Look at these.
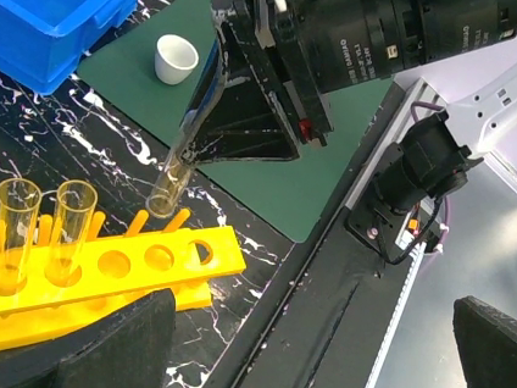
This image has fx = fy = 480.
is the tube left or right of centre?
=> left
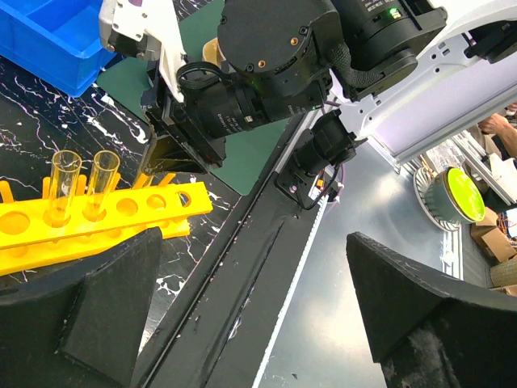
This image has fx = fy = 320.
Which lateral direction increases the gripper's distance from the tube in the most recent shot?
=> right
